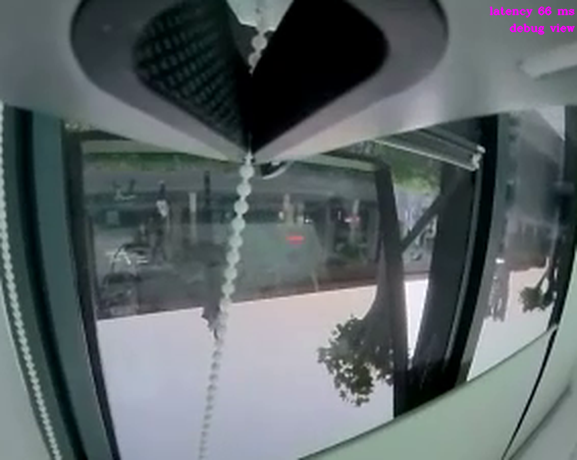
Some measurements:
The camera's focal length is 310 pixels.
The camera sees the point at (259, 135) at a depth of 10.8 cm.
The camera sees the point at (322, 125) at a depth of 8.9 cm.
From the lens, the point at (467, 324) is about 70.1 cm away.
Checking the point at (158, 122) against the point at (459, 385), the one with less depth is the point at (158, 122).
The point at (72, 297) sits 28.1 cm from the camera.
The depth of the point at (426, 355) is 72.8 cm.
